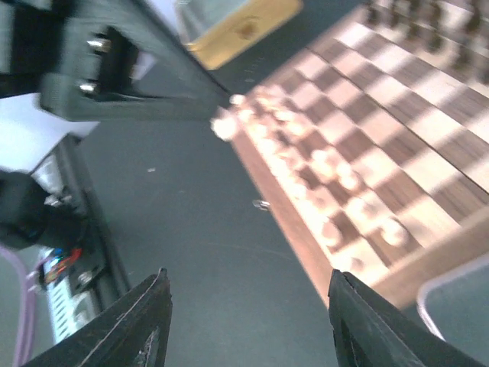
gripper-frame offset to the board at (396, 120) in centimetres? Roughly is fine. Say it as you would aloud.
right thirteen centimetres / up one centimetre / forward twenty centimetres

